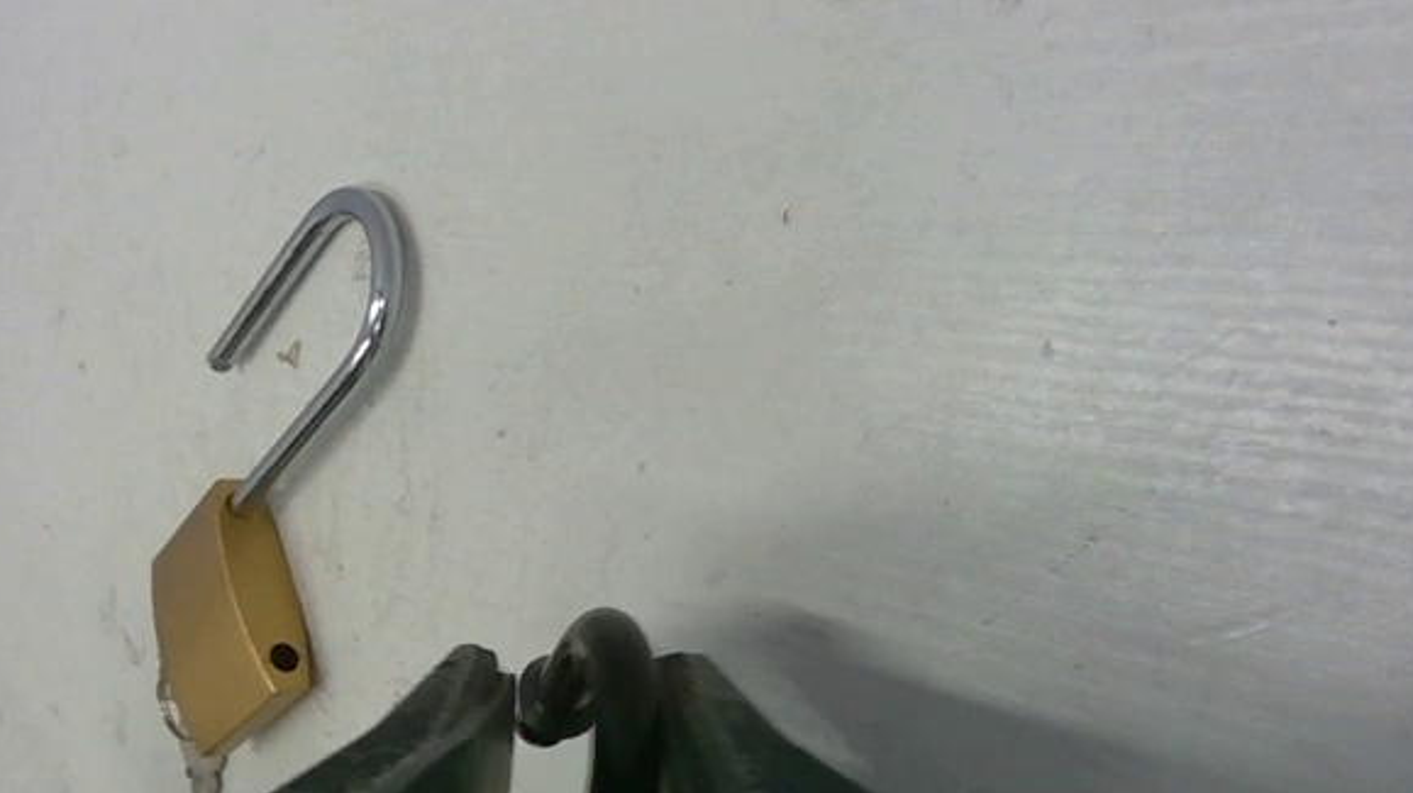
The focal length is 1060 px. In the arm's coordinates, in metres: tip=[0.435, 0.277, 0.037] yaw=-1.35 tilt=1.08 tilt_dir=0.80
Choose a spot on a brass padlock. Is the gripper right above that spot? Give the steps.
Brass padlock: at (228, 611)
Going straight down, the gripper lands at: (576, 672)
Offset right in the picture: about -0.132 m
Offset up in the picture: about -0.002 m
Picture right, in the arm's axes = (cos(yaw), sin(yaw)) = (cos(-1.35), sin(-1.35)) = (0.219, -0.976)
Picture up, in the arm's axes = (-sin(yaw), cos(yaw)) = (0.976, 0.219)
Move = offset right * picture right + offset up * picture up = -0.132 * (0.219, -0.976) + (-0.002) * (0.976, 0.219) = (-0.031, 0.128) m
New position = tip + move = (0.435, 0.277) + (-0.031, 0.128) = (0.404, 0.405) m
Distance to move = sqrt((-0.031)^2 + 0.128^2) = 0.132 m
Lined up (within 0.02 m)? 0.132 >= 0.02, so no
